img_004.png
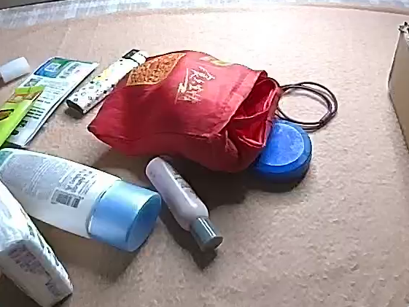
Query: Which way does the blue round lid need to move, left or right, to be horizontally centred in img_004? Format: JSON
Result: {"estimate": "left"}
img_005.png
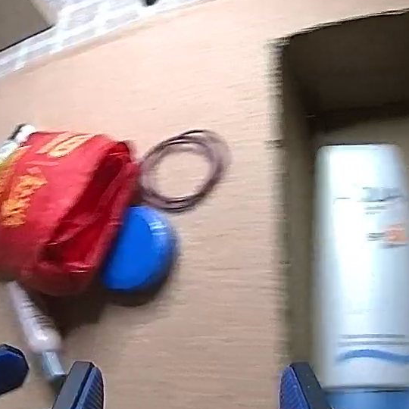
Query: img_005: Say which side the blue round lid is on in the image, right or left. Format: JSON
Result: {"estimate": "left"}
